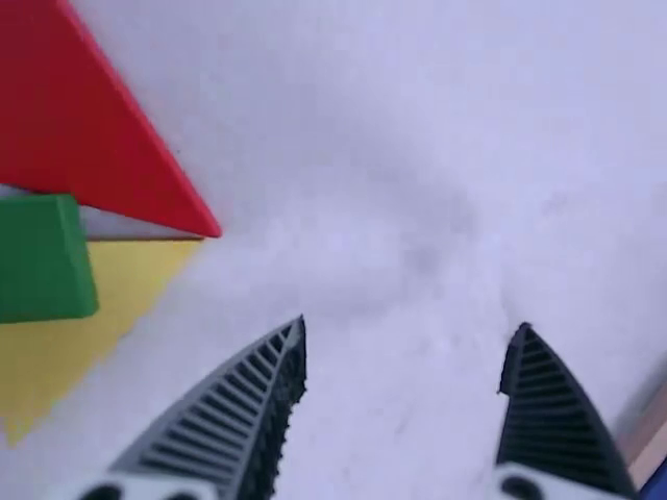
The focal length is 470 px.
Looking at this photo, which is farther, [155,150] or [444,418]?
[444,418]

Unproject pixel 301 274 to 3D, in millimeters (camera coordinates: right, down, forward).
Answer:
(-10, 8, 150)

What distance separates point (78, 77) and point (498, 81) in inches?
4.60

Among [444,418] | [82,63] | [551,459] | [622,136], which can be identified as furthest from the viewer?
[444,418]

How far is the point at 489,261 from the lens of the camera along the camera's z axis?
5.99 inches

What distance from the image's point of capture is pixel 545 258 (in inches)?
6.01

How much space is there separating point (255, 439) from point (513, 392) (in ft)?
0.175

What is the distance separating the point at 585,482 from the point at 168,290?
12.1 cm

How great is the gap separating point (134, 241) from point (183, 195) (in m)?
0.021

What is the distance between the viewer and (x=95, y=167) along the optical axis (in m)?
0.132

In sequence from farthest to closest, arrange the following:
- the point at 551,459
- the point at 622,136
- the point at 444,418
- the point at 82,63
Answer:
1. the point at 444,418
2. the point at 622,136
3. the point at 82,63
4. the point at 551,459

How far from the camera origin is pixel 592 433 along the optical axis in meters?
0.085

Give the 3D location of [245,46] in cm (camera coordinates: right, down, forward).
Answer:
(-2.5, -5.7, 13.3)

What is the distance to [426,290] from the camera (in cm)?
15.3

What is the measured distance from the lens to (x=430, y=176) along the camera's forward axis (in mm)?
144

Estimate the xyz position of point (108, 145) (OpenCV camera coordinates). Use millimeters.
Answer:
(-62, -29, 130)

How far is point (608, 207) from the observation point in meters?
0.150

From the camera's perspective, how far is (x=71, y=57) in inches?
4.88

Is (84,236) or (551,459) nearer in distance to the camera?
(551,459)

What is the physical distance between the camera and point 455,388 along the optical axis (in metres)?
0.163

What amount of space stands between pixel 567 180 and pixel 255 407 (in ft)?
0.379

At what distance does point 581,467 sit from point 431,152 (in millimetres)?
92

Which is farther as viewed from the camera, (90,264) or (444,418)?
(444,418)
